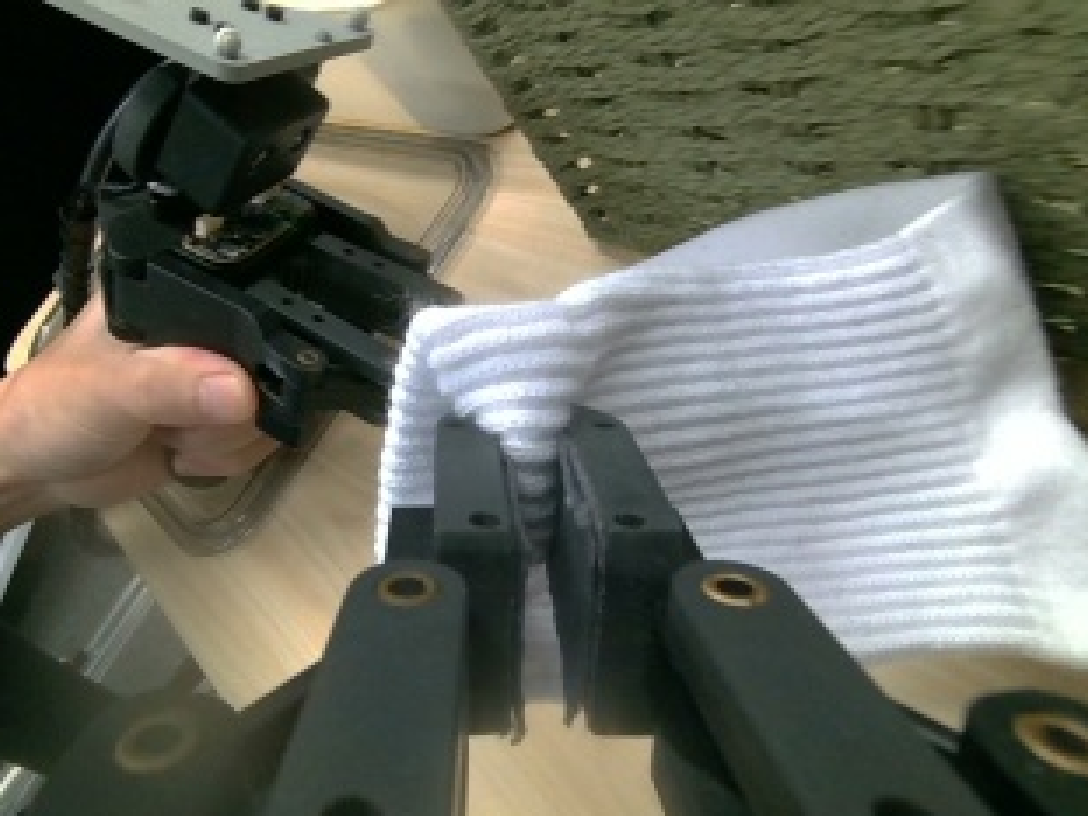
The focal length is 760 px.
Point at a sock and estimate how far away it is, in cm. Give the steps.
Pixel: (809, 355)
Edges: (396, 388), (1067, 424)
Size in pixels = sqrt((1067 - 396)^2 + (424 - 388)^2) = 672 px
Real size: about 9.1 cm
Depth = focal length * real size / size in pixels = 760 * 9.1 / 672 = 10.3 cm
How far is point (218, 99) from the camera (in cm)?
19.1
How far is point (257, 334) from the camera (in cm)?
19.7
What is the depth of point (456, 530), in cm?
7.7
